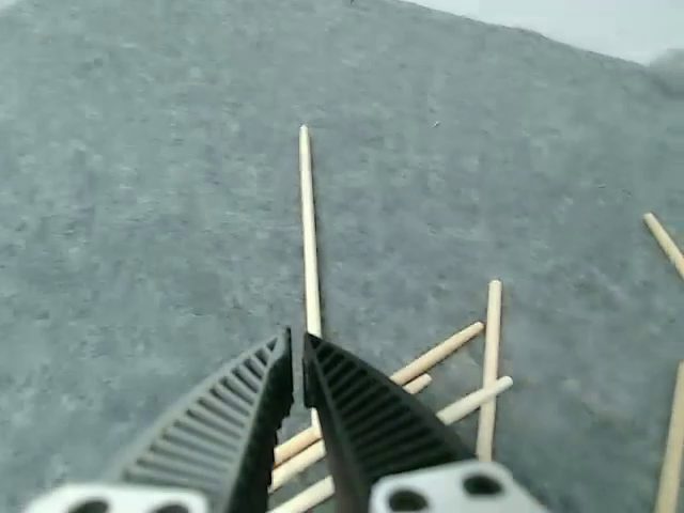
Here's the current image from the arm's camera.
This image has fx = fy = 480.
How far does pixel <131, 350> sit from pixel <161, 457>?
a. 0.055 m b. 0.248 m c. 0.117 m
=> c. 0.117 m
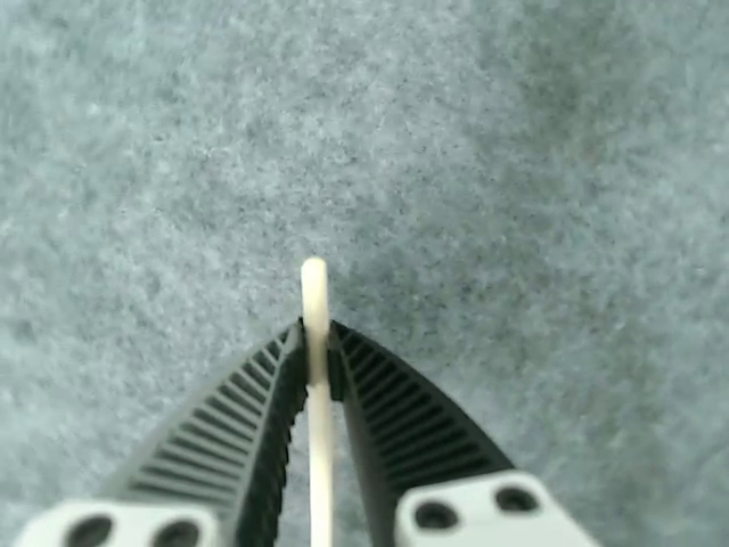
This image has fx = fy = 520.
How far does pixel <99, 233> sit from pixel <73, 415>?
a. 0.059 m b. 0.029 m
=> a. 0.059 m
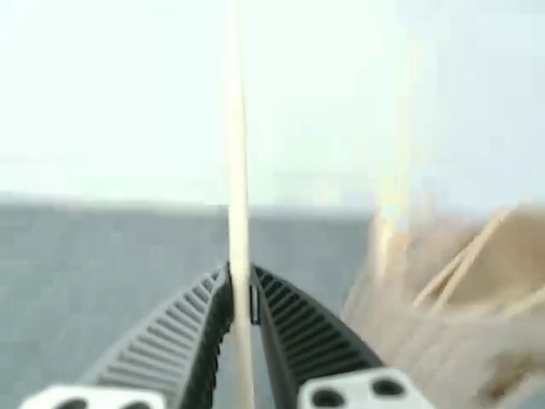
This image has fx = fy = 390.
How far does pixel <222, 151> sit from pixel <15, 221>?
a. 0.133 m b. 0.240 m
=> b. 0.240 m
